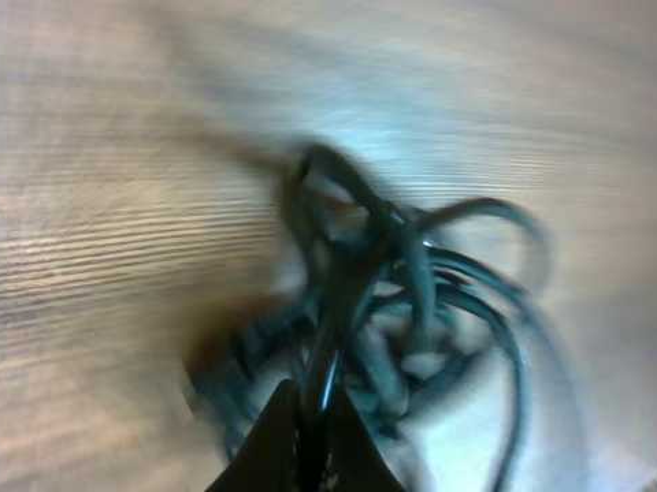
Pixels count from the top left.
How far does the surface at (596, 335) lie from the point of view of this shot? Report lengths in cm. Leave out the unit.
34.2
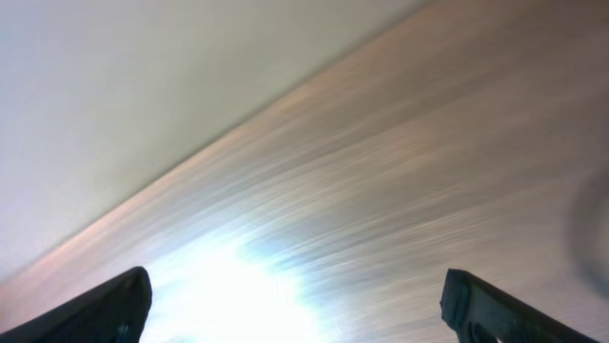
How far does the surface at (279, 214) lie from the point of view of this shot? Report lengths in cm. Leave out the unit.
42.1
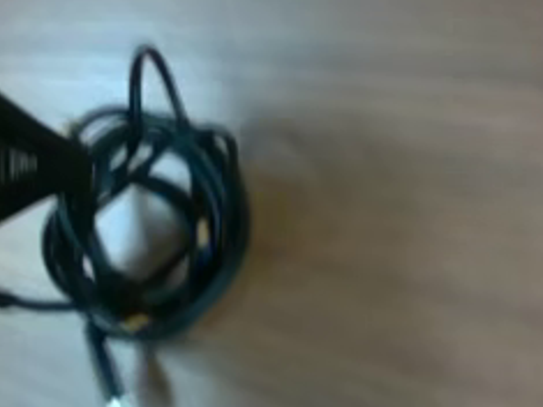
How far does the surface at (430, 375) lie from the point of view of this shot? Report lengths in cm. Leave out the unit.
34.9
